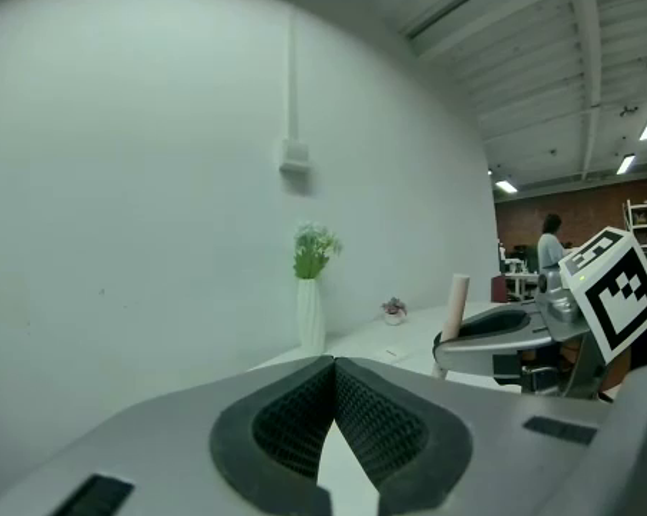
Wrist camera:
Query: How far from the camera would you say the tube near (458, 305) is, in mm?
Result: I'd estimate 175 mm.
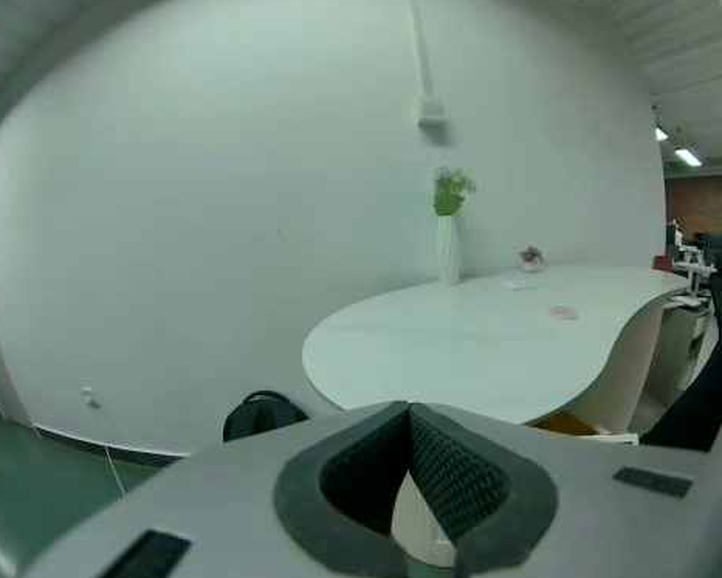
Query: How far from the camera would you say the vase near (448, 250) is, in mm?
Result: I'd estimate 645 mm.
